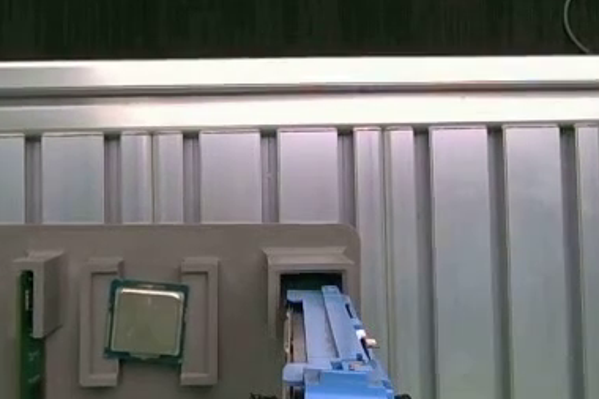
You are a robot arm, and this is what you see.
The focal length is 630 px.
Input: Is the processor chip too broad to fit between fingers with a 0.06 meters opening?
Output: No.
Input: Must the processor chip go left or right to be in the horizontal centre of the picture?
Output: right
